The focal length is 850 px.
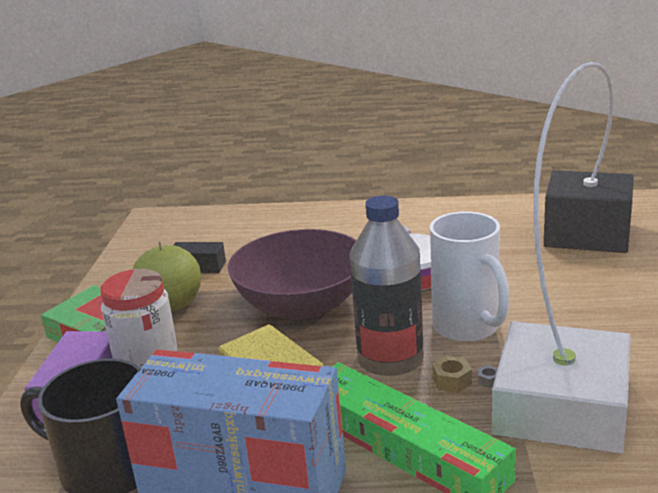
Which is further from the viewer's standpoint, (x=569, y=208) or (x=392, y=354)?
(x=569, y=208)

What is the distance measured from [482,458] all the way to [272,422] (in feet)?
0.546

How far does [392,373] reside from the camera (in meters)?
0.810

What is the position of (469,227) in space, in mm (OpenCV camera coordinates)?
(143, -20, 866)

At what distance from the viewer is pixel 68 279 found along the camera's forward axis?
2.369 meters

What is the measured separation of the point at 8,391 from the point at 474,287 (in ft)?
1.536

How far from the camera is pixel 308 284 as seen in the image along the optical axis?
3.192 ft

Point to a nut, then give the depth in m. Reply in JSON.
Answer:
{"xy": [487, 375], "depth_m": 0.797}

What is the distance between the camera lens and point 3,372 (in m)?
1.976

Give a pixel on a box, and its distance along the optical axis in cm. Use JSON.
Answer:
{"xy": [233, 428], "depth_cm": 61.7}

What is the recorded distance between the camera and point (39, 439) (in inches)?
30.23

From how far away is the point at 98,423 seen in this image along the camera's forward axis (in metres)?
0.659

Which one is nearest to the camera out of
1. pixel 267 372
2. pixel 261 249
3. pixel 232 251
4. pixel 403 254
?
pixel 267 372

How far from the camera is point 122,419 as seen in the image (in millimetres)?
646

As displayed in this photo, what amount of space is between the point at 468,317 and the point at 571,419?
177 mm

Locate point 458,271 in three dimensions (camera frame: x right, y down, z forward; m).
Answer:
(0.125, 0.024, 0.819)

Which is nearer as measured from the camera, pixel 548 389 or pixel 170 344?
pixel 548 389

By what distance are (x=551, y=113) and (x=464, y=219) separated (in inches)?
7.41

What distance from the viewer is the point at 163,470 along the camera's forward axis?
2.160 feet
